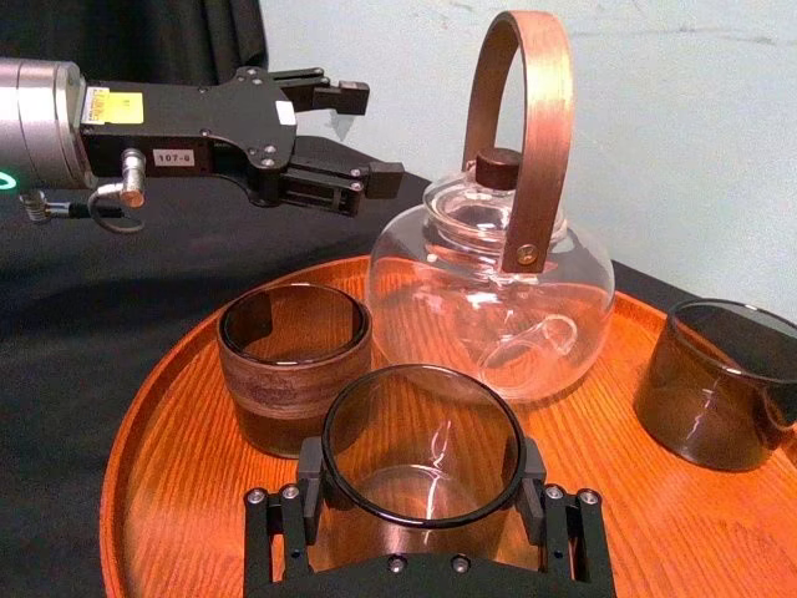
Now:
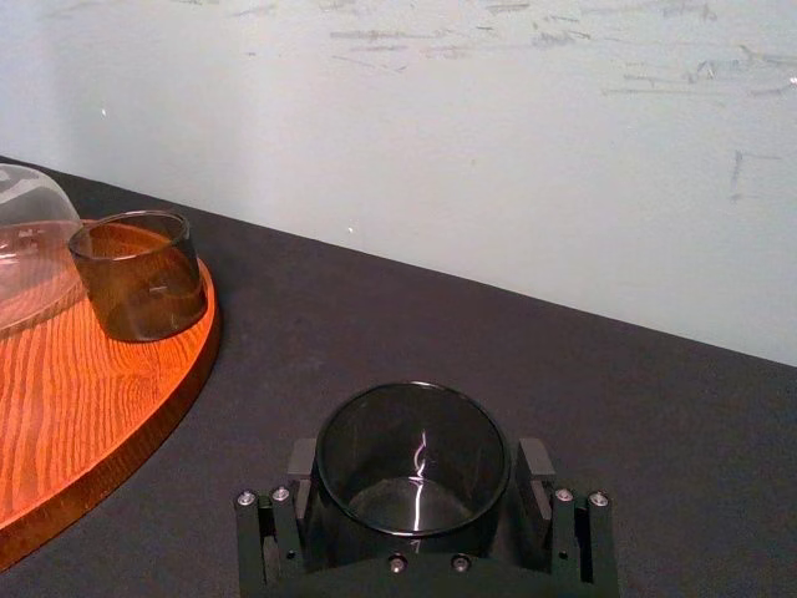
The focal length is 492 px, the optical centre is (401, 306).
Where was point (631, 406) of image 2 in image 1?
out of view
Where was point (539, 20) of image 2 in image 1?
out of view
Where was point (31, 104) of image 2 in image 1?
[455, 127]
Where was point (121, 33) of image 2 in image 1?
[621, 71]
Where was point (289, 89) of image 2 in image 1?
out of view
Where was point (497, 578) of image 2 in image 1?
on the gripper
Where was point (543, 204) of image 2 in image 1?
out of view
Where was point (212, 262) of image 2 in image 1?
hidden
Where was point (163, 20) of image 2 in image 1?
[699, 63]
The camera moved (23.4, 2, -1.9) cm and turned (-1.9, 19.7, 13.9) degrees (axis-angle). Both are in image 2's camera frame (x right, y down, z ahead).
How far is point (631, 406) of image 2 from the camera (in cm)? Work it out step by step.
In image 1: out of view, so can't triangulate
Depth ≈ 26.0 cm
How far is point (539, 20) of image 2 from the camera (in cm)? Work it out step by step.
In image 1: out of view, so can't triangulate
Depth ≈ 27.9 cm
